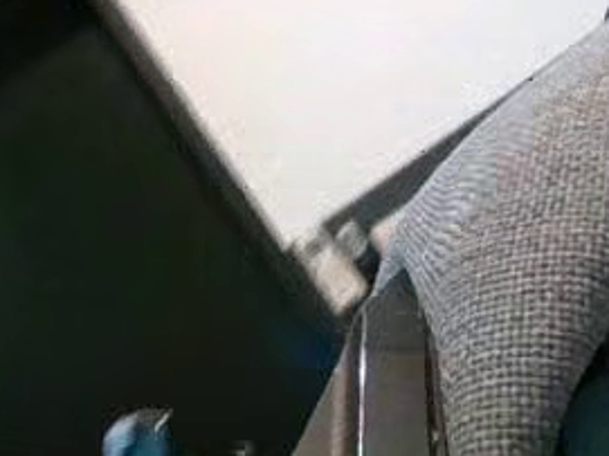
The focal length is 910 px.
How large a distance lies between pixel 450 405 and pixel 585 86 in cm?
3.9

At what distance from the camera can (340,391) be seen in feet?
0.26

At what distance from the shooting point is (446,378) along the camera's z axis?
77mm

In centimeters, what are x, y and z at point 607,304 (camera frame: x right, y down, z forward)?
(2.6, 0.7, 7.6)

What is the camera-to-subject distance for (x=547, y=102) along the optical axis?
9.4 centimetres

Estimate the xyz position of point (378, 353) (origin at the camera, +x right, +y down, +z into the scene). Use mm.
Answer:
(7, 11, 81)

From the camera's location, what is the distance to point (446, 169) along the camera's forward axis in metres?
0.10

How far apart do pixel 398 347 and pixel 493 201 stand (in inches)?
0.64

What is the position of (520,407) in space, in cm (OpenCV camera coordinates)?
(1.7, 1.4, 7.3)

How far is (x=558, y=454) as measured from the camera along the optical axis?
73 millimetres

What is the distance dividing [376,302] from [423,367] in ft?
0.03

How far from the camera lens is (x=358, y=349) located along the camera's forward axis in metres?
0.08

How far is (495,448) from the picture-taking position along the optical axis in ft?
0.24

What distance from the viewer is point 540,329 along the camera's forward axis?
7.4 cm

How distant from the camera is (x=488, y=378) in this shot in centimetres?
7.4
